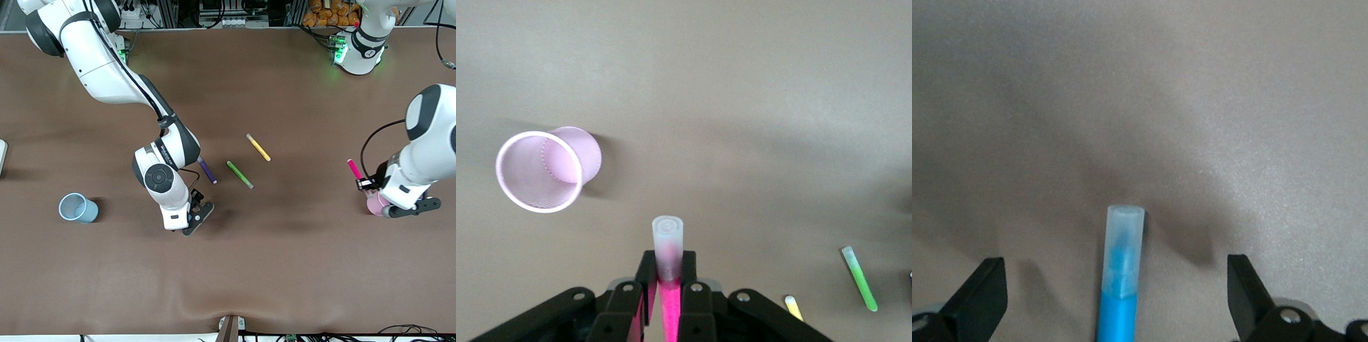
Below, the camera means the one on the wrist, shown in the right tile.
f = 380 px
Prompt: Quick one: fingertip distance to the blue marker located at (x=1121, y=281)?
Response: Looks like 1.2 cm.

